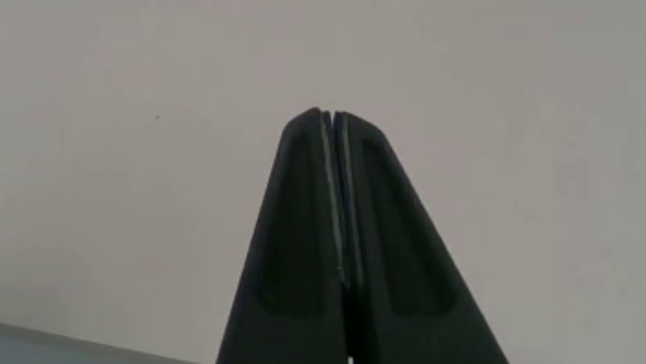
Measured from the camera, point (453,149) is 394 mm away.
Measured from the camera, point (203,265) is 334 mm away.
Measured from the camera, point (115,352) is 307 mm away.
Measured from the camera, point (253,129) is 393 mm away.
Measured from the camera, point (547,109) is 422 mm away.
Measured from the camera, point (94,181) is 363 mm away.
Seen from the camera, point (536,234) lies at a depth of 359 mm.
